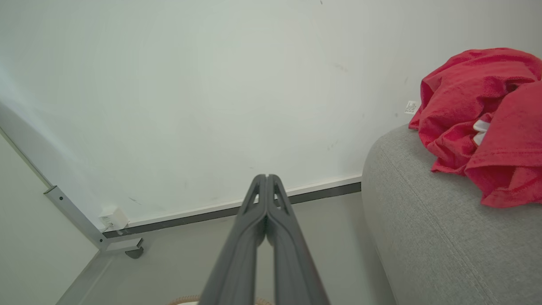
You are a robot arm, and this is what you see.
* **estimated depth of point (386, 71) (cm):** 59.3
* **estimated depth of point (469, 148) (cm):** 24.9
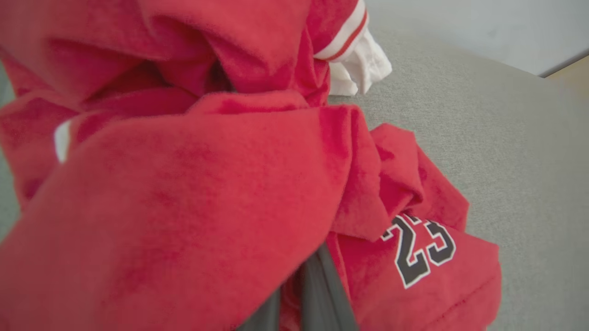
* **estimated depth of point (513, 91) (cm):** 21.3
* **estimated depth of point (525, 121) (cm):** 20.2
